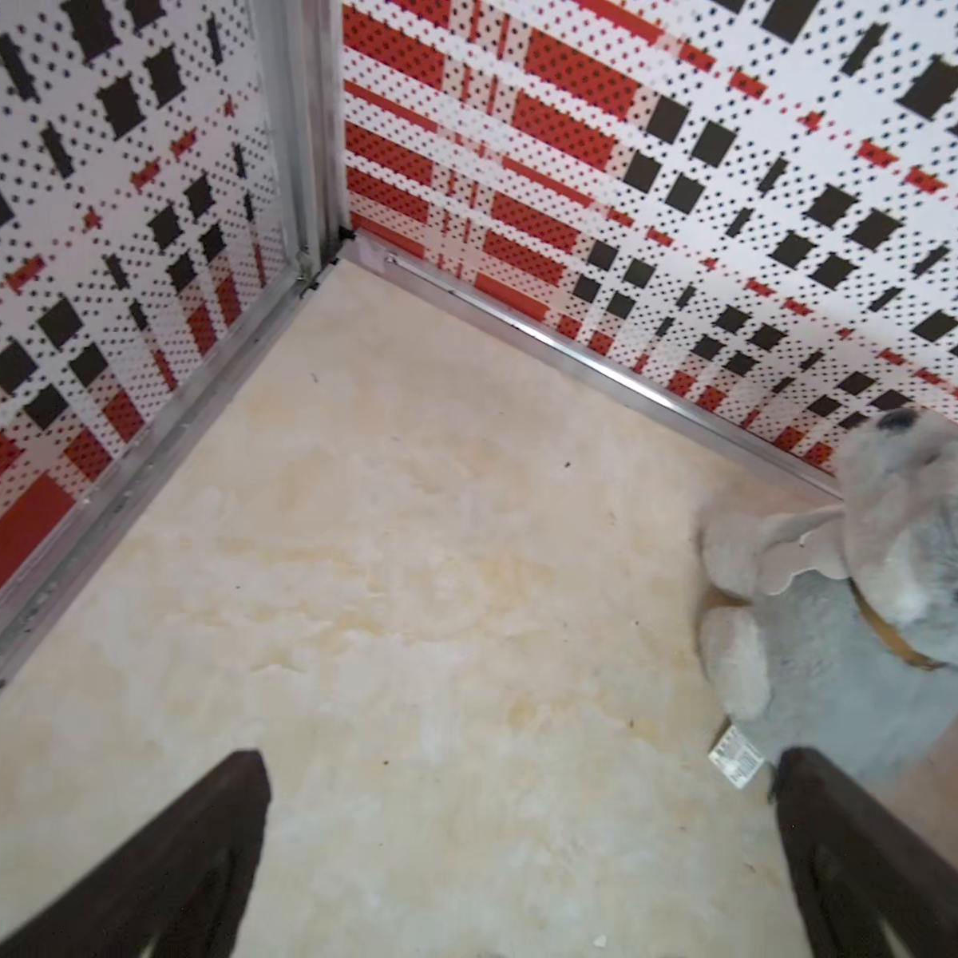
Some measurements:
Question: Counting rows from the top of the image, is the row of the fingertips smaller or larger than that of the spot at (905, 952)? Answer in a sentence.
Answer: The row number is smaller for the fingertips.

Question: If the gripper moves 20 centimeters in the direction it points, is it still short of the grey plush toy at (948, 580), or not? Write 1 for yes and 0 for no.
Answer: 0

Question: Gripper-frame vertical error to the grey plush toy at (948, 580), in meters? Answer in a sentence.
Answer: The up/down move of the end effector in its own frame that lines it up with the grey plush toy at (948, 580) is 0.047 meters down.

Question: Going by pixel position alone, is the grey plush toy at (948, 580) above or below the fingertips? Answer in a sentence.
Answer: In the picture, the grey plush toy at (948, 580) is above the fingertips.

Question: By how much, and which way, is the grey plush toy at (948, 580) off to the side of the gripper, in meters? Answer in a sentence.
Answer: With respect to the gripper tips, the lateral displacement of the grey plush toy at (948, 580) is 0.174 meters right.

